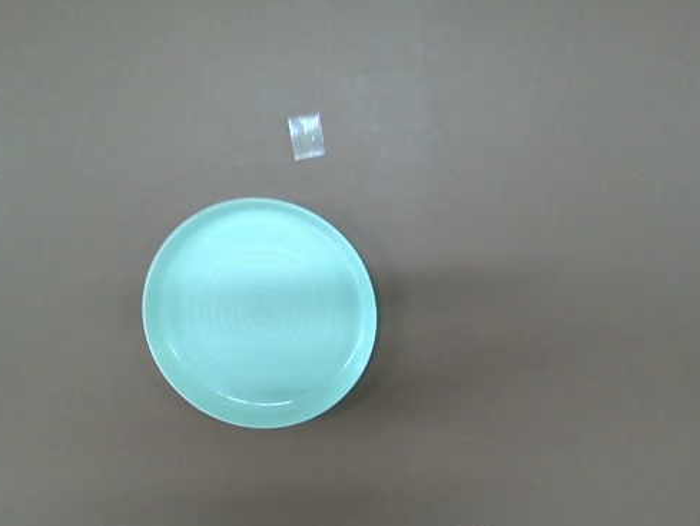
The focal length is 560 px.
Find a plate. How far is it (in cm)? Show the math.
Location: (261, 308)
Opposite edges: (143, 313), (375, 313)
Apparent size = 375 − 143 = 232 px
Physical size ≈ 18.3 cm
Depth = focal length × physical size ÷ apparent size = 560 × 18.3 ÷ 232 = 44.2 cm
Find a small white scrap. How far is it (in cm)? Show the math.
Location: (305, 129)
Opposite edges: (303, 114), (309, 157)
Apparent size = √((309 − 303)² + (157 − 114)²) = 43 px
Physical size ≈ 3.1 cm
Depth = focal length × physical size ÷ apparent size = 560 × 3.1 ÷ 43 = 40.4 cm
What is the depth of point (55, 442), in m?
0.49
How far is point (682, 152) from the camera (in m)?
0.41
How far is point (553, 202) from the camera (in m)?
0.42
